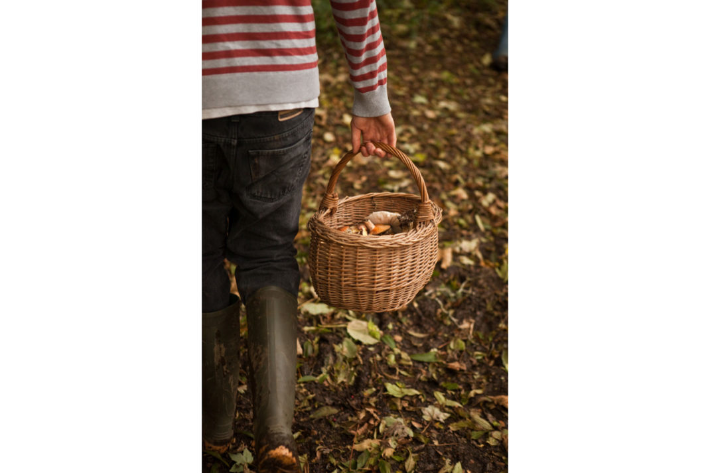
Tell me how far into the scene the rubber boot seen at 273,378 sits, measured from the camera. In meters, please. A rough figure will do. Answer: 1.99 m
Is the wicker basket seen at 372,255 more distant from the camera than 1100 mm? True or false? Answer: true
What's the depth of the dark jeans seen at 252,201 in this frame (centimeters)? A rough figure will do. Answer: 195 cm
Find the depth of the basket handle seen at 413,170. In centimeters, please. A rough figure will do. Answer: 206 cm
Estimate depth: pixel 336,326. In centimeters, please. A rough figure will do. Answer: 280 cm
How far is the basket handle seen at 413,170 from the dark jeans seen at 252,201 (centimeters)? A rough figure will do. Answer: 35 cm
